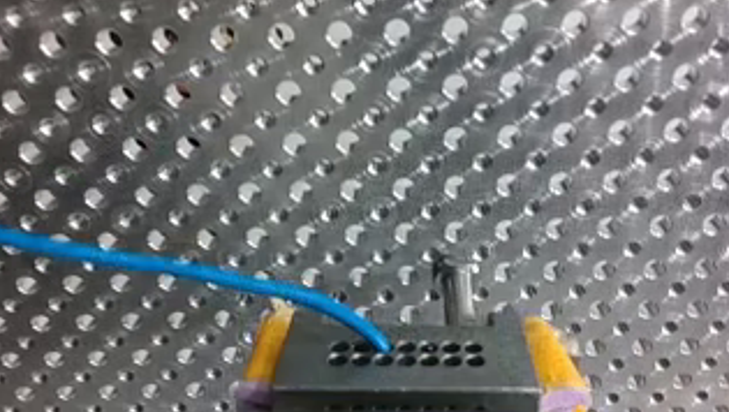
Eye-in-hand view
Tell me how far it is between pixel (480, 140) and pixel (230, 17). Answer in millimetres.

96 mm

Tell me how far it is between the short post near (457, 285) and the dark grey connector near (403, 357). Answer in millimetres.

154 mm

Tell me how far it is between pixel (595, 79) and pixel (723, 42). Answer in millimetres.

43 mm

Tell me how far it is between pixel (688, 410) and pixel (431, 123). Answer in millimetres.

179 mm

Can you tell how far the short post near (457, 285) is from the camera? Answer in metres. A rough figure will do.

0.27 m

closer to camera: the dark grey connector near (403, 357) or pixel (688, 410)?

the dark grey connector near (403, 357)

